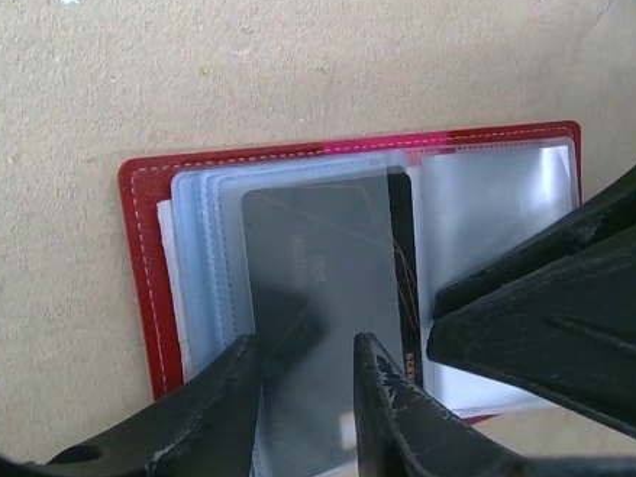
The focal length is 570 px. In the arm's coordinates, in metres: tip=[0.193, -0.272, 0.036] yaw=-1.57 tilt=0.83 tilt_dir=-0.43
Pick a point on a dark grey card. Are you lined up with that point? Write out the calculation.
Dark grey card: at (318, 276)
Spot straight below the gripper: (293, 338)
Error right in the picture ≈ 0.007 m
Error up in the picture ≈ 0.017 m
Picture right, in the arm's axes = (cos(yaw), sin(yaw)) = (cos(-1.57), sin(-1.57)) = (0.001, -1.000)
Picture up, in the arm's axes = (-sin(yaw), cos(yaw)) = (1.000, 0.001)
Move = error right × picture right + error up × picture up = 0.007 × (0.001, -1.000) + 0.017 × (1.000, 0.001) = (0.017, -0.007) m
New position = tip + move = (0.193, -0.272) + (0.017, -0.007) = (0.210, -0.279) m
Length of the move = √(0.017² + (-0.007)²) = 0.018 m
Lined up (within 0.02 m)? 0.018 < 0.02, so yes
